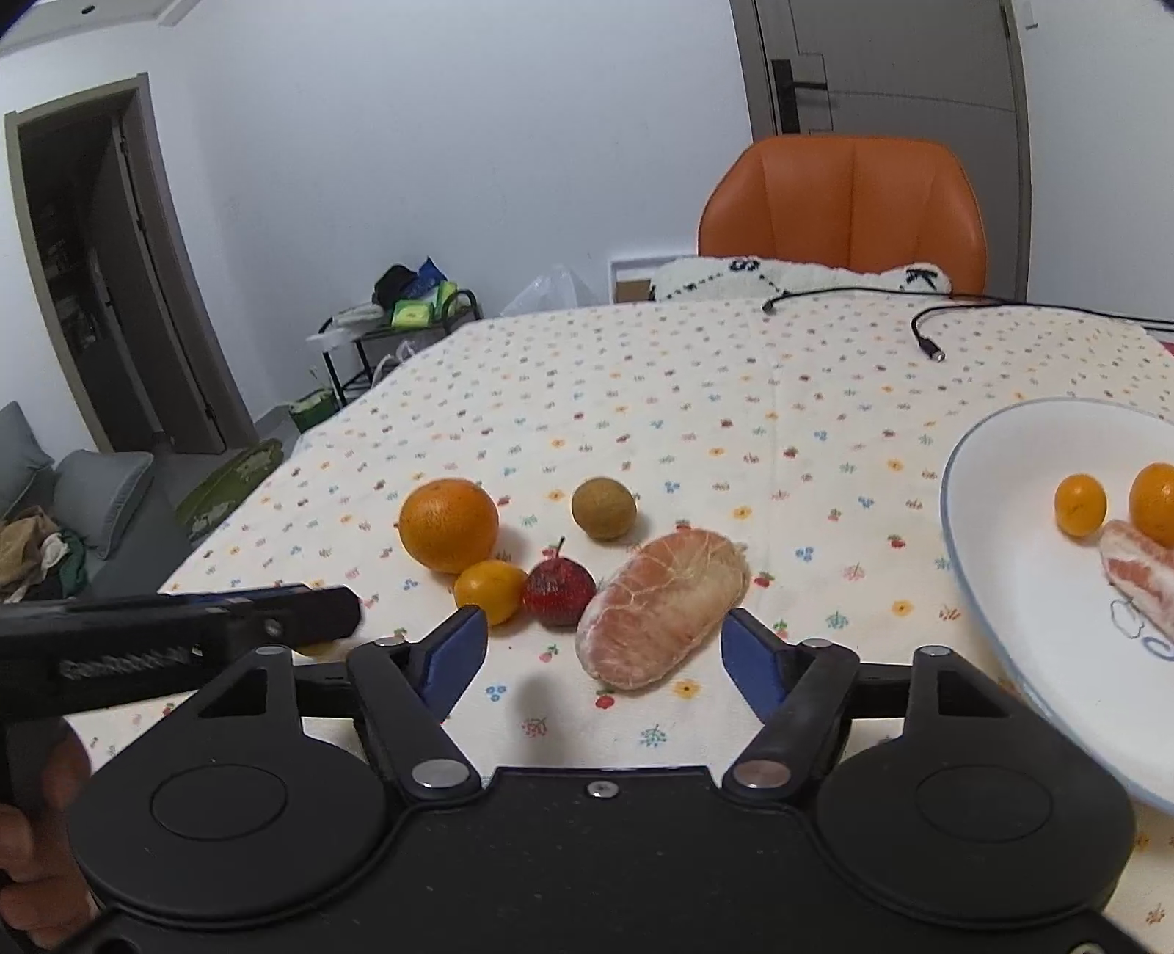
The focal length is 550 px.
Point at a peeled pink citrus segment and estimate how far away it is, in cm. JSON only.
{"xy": [682, 581], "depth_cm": 18.0}
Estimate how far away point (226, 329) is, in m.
2.135
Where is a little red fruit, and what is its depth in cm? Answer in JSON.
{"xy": [560, 588], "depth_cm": 18.7}
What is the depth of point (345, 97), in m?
1.479
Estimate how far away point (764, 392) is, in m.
0.315
